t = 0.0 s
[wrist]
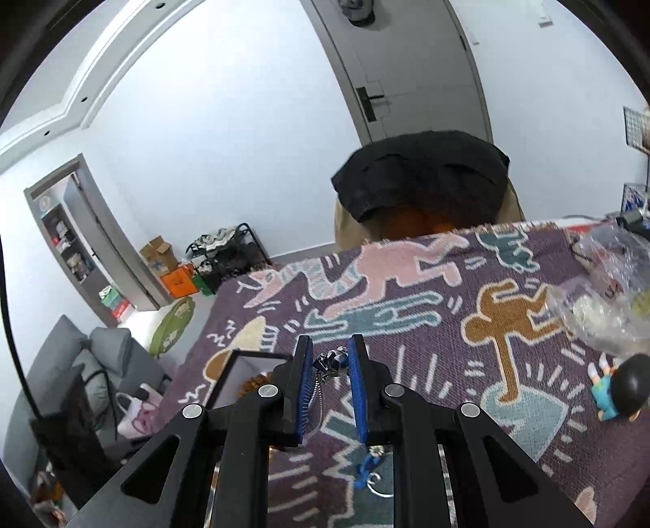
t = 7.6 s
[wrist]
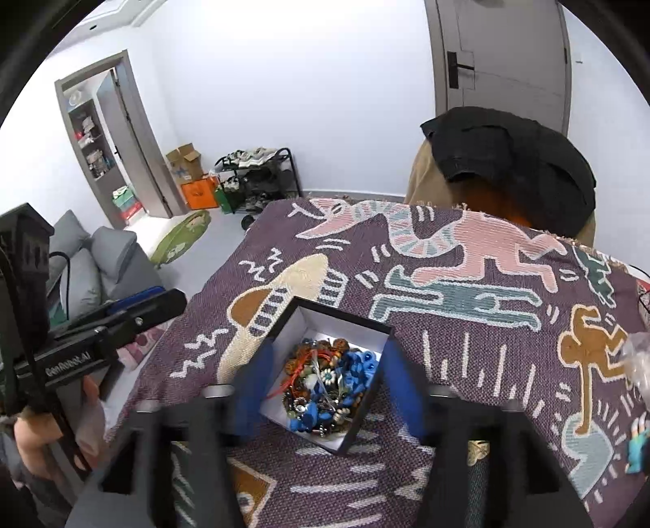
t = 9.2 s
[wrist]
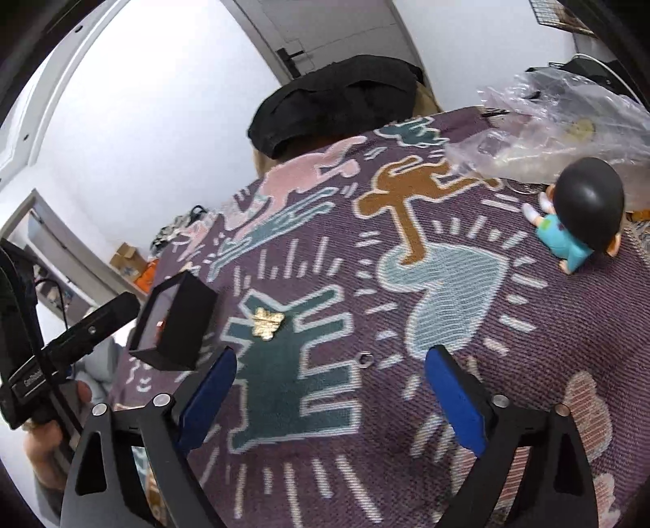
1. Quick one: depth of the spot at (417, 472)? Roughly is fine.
approx. 0.1 metres
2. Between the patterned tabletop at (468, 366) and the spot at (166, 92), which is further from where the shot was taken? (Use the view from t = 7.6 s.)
the spot at (166, 92)
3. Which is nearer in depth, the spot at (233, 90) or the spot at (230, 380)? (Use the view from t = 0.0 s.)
the spot at (230, 380)
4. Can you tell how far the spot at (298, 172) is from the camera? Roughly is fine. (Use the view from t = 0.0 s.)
approx. 1.6 metres
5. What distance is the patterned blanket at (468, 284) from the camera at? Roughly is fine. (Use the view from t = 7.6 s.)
approx. 0.3 metres
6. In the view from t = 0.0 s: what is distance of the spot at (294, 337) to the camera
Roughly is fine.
approx. 0.4 metres
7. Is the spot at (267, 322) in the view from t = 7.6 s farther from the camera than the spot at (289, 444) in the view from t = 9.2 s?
yes
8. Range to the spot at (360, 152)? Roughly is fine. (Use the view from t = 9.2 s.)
approx. 0.4 metres
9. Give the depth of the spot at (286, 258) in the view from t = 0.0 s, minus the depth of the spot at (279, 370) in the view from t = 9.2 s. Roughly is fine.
1.9 metres
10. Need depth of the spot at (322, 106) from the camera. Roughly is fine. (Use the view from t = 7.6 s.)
approx. 1.4 metres
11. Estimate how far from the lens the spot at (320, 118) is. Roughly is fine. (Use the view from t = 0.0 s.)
approx. 1.3 metres
